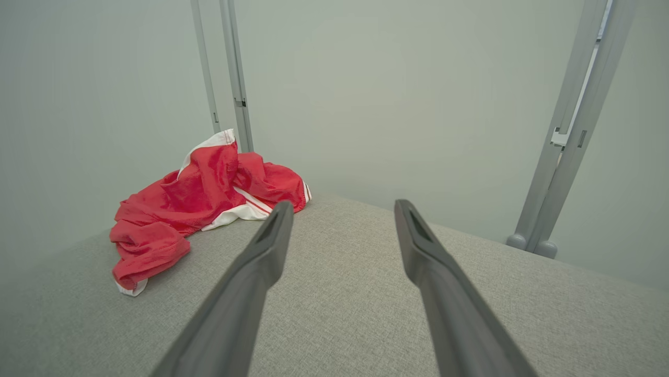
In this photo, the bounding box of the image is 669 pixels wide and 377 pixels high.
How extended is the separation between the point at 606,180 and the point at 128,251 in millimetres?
836

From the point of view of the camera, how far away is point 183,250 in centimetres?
33.3

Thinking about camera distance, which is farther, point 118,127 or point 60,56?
point 118,127

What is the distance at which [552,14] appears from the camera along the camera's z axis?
1.514 feet

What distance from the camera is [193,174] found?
42.3 cm

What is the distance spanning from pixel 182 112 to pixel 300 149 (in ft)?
1.317

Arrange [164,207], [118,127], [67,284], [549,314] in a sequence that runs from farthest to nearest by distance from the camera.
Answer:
[118,127]
[164,207]
[67,284]
[549,314]

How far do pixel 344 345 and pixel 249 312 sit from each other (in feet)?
0.645

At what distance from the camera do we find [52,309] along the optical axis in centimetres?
27.8

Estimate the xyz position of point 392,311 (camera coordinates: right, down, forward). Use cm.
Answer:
(5.9, 12.5, 26.0)

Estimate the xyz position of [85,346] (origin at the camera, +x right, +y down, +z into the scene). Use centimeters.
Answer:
(-24.5, 15.6, 23.9)

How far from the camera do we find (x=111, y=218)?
0.714 meters

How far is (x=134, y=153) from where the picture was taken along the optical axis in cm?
73.6

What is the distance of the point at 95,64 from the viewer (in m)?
0.613

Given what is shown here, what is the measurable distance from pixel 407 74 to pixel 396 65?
0.039 meters

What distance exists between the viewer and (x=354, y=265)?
323 millimetres

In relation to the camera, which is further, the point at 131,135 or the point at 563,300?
the point at 131,135

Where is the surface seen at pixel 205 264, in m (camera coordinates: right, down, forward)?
(-0.167, 0.099, 0.331)

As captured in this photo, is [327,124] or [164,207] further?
[327,124]

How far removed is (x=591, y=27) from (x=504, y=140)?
242 mm

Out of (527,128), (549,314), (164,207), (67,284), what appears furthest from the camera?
(527,128)

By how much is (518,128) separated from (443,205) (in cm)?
25.3

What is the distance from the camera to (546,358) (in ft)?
0.701
